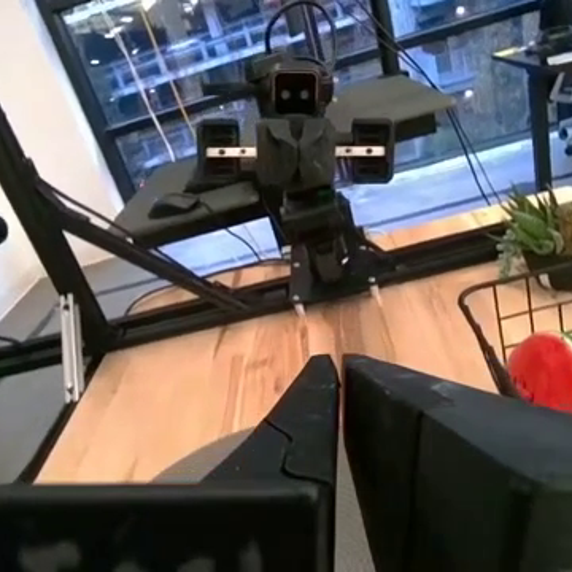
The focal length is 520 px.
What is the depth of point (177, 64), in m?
3.380
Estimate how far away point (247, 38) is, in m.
3.269
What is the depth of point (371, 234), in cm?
86.9
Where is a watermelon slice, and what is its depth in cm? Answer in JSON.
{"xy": [568, 378], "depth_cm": 31.5}
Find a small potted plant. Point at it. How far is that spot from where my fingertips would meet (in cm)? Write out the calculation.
Where the fingertips would meet: pixel (340, 372), depth: about 10.9 cm
Small potted plant: pixel (560, 232), depth: about 55.0 cm
Ahead = object depth - fingertip depth = 55.0 - 10.9 = 44.1 cm
Right of the fingertips: about 28.0 cm
Down from the fingertips: about -7.5 cm
Total distance = sqrt(ahead^2 + right^2 + down^2) = sqrt(44.1^2 + 28.0^2 + (-7.5)^2) = 52.8 cm
